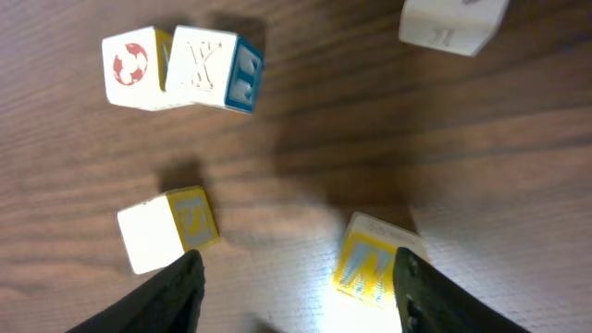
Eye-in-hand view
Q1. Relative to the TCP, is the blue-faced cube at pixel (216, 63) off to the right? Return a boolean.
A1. False

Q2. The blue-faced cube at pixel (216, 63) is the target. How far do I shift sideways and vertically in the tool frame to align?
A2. It's 3.2 cm to the left and 5.8 cm up in the gripper's frame.

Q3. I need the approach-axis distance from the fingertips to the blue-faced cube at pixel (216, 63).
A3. About 5.7 cm along the axis.

